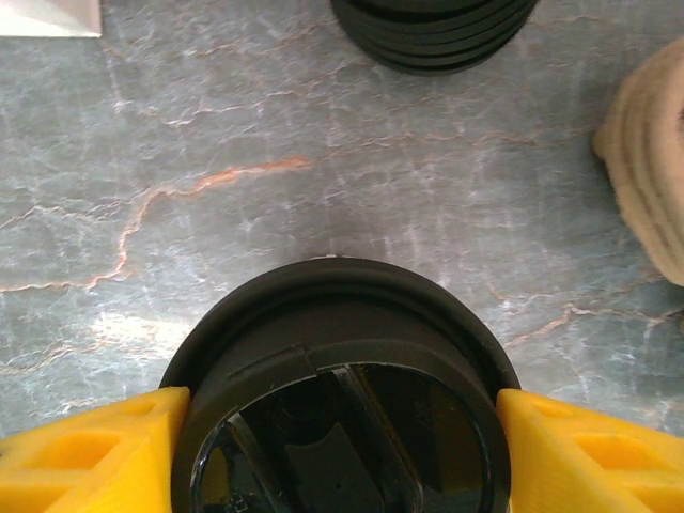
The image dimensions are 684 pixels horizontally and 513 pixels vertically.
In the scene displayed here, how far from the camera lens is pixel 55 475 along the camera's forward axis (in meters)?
0.059

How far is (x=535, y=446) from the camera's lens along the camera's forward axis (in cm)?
7.5

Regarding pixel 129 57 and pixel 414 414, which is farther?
pixel 129 57

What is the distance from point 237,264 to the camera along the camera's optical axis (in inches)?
8.00

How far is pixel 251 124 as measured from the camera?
0.194 metres

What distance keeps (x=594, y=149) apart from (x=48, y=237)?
0.266 metres

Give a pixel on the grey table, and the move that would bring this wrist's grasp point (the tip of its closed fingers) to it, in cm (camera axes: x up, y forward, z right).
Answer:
(214,214), offset (5.4, 10.5, -6.3)

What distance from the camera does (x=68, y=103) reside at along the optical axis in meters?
0.187

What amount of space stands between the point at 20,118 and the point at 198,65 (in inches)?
3.29

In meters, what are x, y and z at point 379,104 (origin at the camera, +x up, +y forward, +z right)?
(0.070, 0.196, 0.016)

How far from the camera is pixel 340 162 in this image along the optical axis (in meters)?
0.199

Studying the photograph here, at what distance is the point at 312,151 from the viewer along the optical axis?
197 millimetres

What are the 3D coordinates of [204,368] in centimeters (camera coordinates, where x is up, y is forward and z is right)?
(-2.6, 9.4, -3.2)

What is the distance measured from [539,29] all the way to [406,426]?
0.639 ft

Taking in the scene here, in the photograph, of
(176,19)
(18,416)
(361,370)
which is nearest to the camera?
(361,370)

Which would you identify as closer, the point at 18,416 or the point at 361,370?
the point at 361,370

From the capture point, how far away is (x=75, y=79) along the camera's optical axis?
0.186 m

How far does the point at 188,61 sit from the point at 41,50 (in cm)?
6.4
